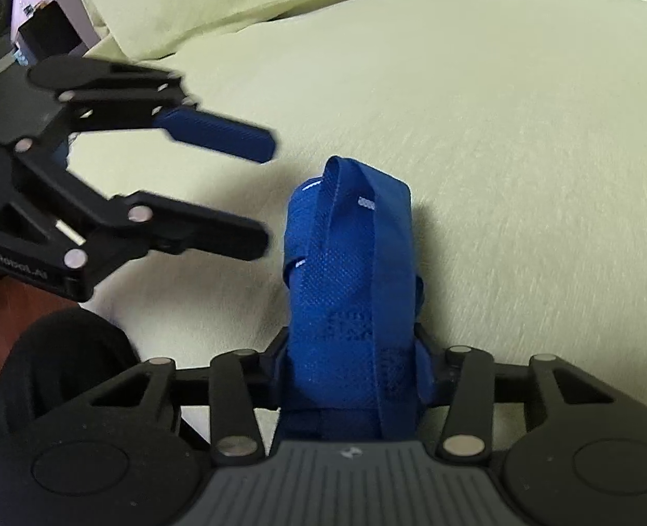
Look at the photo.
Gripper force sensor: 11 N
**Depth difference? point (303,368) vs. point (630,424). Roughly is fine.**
Approximately 61 millimetres.

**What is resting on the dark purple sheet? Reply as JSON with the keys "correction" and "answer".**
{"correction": "The sheet is pale yellow-green, not dark purple.", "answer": "a folded blue fabric item held by a gripper"}

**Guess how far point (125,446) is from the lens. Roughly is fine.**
Approximately 56 millimetres.

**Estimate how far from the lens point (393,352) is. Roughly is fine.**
Approximately 110 millimetres.

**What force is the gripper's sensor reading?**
The gripper's force sensor reads 11 N.

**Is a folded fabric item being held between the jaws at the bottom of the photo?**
Yes, a folded fabric item is held between those jaws.

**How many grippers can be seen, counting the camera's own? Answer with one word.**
Two

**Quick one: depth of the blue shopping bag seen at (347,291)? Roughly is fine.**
Approximately 113 millimetres.

